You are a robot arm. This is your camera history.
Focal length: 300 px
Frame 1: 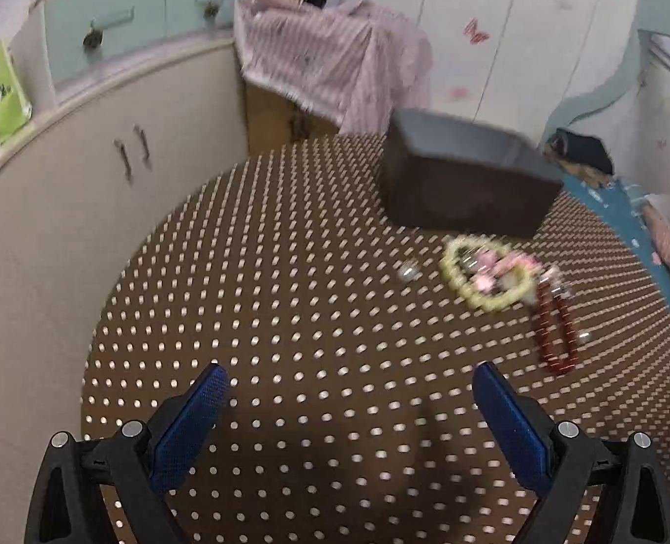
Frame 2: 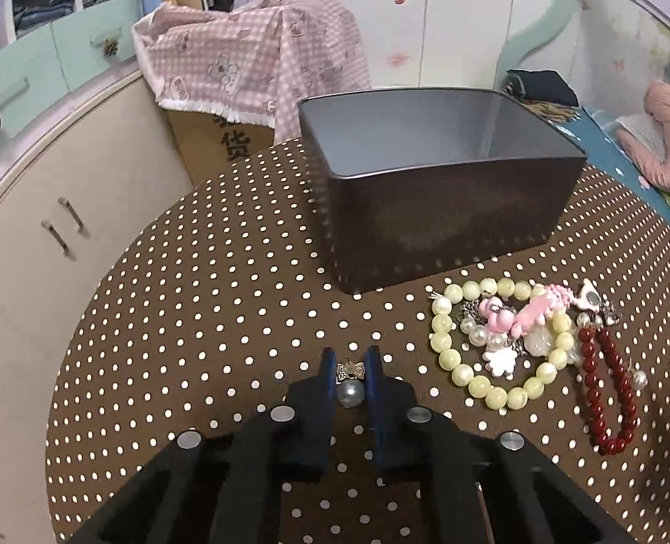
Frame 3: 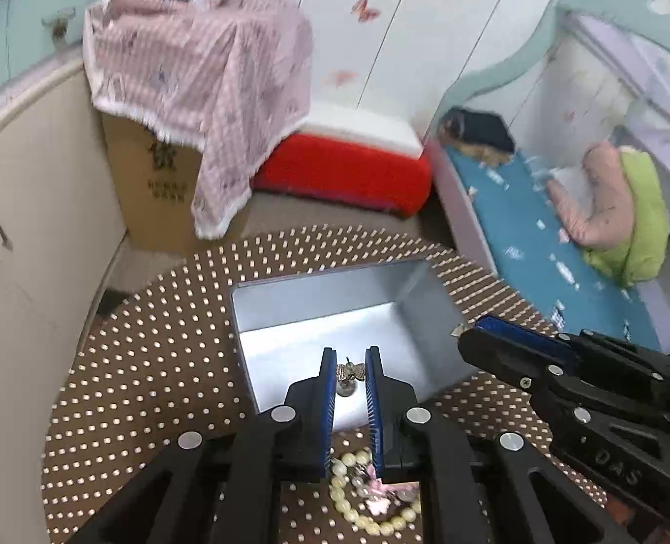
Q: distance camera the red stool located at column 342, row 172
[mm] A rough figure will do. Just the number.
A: 1250
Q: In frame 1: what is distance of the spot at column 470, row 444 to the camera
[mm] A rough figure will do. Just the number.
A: 130
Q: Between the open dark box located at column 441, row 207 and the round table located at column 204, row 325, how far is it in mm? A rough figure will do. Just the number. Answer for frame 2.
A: 128
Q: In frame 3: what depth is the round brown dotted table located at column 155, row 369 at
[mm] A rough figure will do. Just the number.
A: 188
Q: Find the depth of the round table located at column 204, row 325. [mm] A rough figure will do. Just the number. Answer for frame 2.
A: 148
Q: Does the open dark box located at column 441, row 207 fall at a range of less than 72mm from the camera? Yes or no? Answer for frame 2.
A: No.
